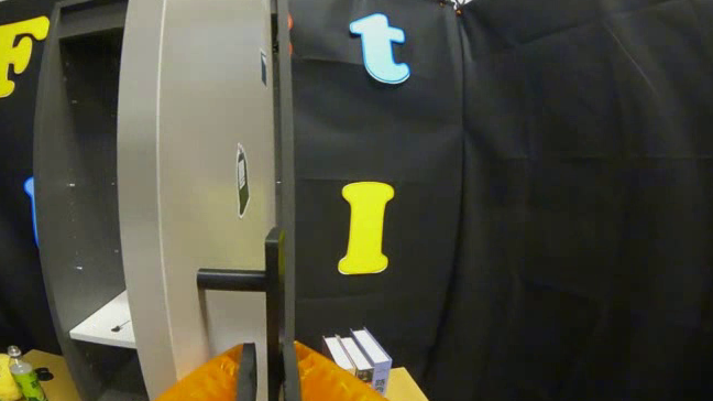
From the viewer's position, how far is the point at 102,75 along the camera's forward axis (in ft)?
1.774

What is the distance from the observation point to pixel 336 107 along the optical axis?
3.434 feet

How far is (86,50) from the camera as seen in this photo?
0.463 m

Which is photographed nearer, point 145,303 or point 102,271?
point 145,303

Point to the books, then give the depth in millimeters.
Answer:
(361, 357), 627 millimeters

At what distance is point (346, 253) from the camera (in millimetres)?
1099

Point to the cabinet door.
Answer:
(188, 143)

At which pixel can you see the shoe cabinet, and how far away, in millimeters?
(75,188), 468 millimeters

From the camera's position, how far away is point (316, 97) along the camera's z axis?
1.027m

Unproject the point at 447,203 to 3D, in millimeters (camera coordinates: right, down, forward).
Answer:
(307, 12, 1186)

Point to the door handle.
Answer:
(273, 310)

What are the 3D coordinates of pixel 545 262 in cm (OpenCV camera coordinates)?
(52.6, 19.0, 87.9)

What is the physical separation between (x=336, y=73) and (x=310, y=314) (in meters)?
0.862

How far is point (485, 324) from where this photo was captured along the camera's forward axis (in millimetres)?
1075

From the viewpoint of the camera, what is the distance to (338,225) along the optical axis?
1.083 meters

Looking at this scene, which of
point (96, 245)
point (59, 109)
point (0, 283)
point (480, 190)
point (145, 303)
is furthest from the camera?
point (480, 190)

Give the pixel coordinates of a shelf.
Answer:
(108,324)

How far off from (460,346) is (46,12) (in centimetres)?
186.9

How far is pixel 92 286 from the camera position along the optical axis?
0.506m

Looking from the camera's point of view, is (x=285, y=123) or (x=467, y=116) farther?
(x=467, y=116)

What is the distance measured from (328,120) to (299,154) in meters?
0.146

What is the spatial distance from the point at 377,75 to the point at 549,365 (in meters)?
1.096
